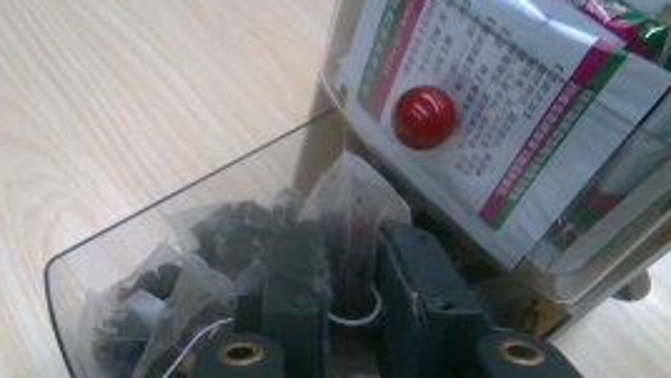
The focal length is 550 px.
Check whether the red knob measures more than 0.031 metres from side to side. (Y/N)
N

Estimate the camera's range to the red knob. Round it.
0.14 metres

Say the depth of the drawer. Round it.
0.19 metres

